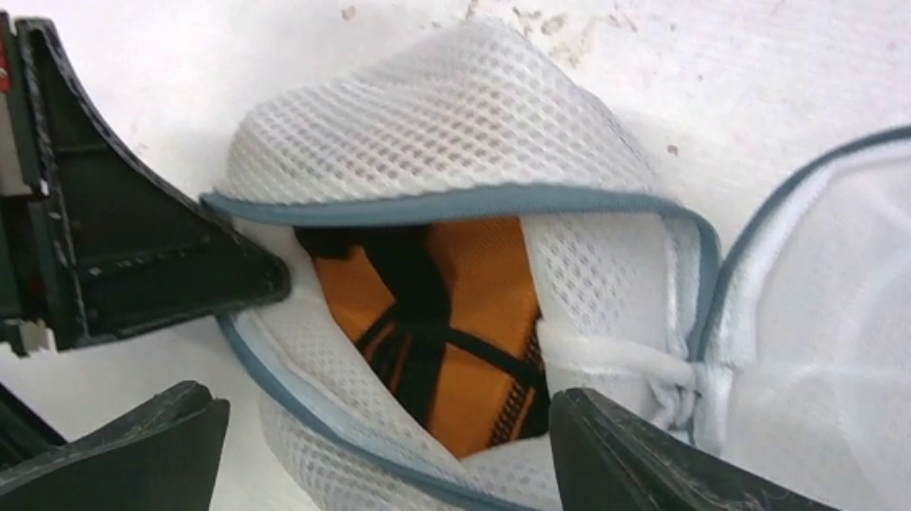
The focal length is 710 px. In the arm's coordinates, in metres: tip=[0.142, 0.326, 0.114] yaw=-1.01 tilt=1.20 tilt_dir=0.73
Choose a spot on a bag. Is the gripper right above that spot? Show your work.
Bag: at (862, 361)
Going straight down, the gripper lands at: (515, 450)
Gap right in the image ~ 0.109 m
Gap up in the image ~ 0.023 m
Image right, in the arm's axes = (cos(yaw), sin(yaw)) = (cos(-1.01), sin(-1.01)) = (0.532, -0.847)
Image up, in the arm's axes = (-sin(yaw), cos(yaw)) = (0.847, 0.532)
Move = gap right * image right + gap up * image up = 0.109 * (0.532, -0.847) + 0.023 * (0.847, 0.532) = (0.077, -0.080) m
Target = tip + move = (0.142, 0.326) + (0.077, -0.080) = (0.219, 0.246) m
Distance to move = sqrt(0.077**2 + (-0.080)**2) = 0.111 m
Lined up (within 0.02 m)? 0.111 >= 0.02, so no
